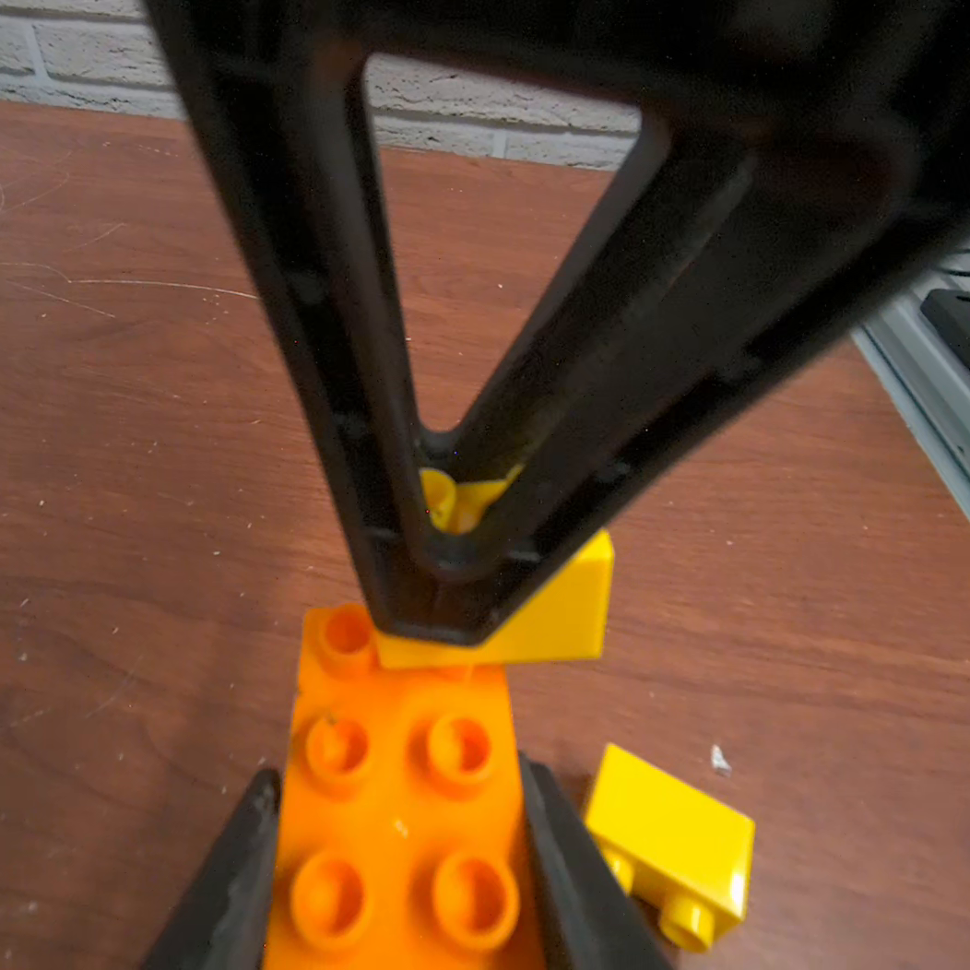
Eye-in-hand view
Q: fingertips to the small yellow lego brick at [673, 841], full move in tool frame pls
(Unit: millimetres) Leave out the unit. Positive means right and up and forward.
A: (54, -36, 14)
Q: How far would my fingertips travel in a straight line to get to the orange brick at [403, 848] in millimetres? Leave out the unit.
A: 13
